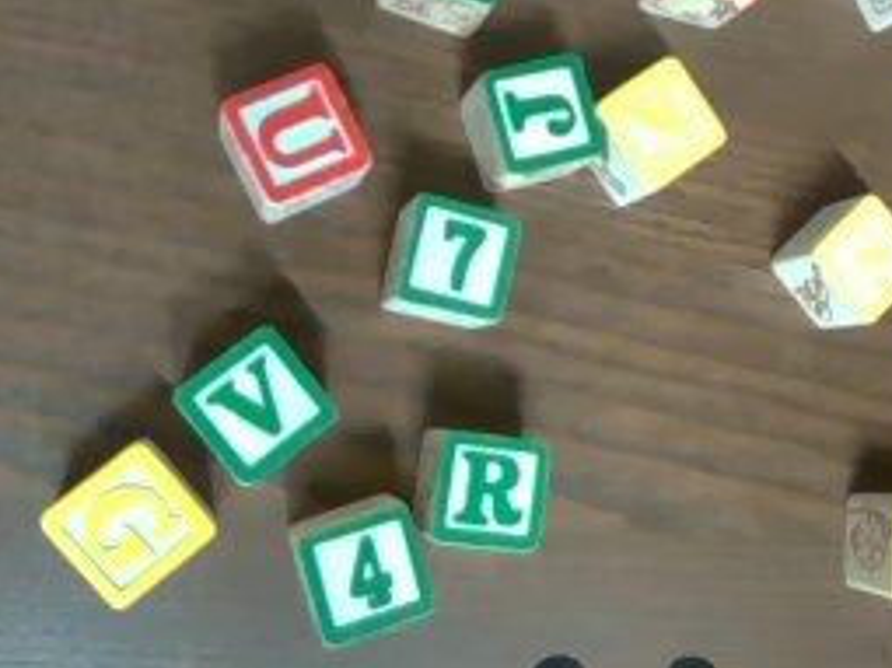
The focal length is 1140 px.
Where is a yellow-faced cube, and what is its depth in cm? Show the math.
Pixel: (666, 131)
Edge pixels: (599, 166), (700, 98)
Size in pixels = √((700 - 599)² + (166 - 98)²) = 122 px
Physical size ≈ 3.6 cm
Depth = focal length · physical size / size in pixels = 1140 · 3.6 / 122 = 33.6 cm
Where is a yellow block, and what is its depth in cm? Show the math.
Pixel: (131, 522)
Edge pixels: (77, 567), (179, 482)
Size in pixels = √((179 - 77)² + (567 - 482)²) = 133 px
Physical size ≈ 3.0 cm
Depth = focal length · physical size / size in pixels = 1140 · 3.0 / 133 = 25.7 cm
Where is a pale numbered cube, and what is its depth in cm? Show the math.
Pixel: (848, 267)
Edge pixels: (808, 222), (890, 304)
Size in pixels = √((890 - 808)² + (304 - 222)²) = 116 px
Physical size ≈ 3.6 cm
Depth = focal length · physical size / size in pixels = 1140 · 3.6 / 116 = 35.4 cm
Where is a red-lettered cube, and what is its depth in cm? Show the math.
Pixel: (295, 141)
Edge pixels: (267, 86), (325, 202)
Size in pixels = √((325 - 267)² + (202 - 86)²) = 130 px
Physical size ≈ 3.3 cm
Depth = focal length · physical size / size in pixels = 1140 · 3.3 / 130 = 28.9 cm
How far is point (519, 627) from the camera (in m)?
0.338
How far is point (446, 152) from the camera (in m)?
0.340
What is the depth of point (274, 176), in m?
0.293
